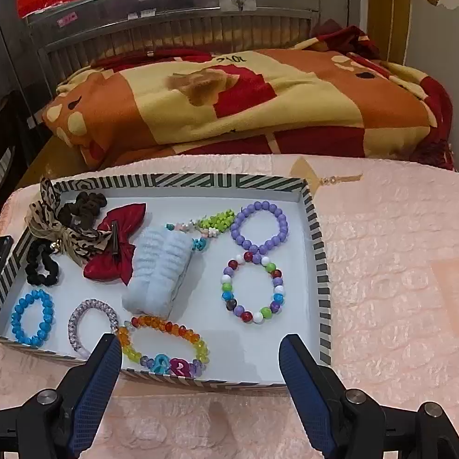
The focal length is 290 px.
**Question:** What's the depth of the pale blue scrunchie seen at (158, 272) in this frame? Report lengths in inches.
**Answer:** 9.5

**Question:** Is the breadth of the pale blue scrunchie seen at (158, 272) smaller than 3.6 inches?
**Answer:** yes

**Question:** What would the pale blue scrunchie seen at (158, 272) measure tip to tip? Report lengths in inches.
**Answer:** 3.1

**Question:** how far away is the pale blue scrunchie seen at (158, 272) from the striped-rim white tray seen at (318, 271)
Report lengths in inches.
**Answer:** 5.6

